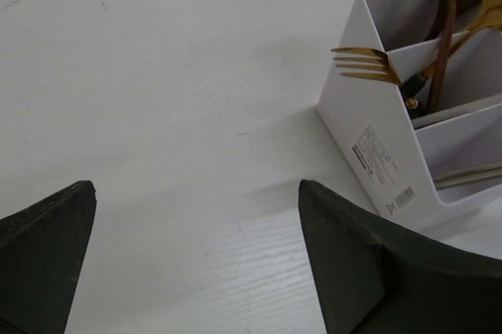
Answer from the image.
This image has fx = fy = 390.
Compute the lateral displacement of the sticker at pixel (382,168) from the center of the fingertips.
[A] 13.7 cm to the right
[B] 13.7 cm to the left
[A]
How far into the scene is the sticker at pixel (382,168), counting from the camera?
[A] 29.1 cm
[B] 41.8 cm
[A]
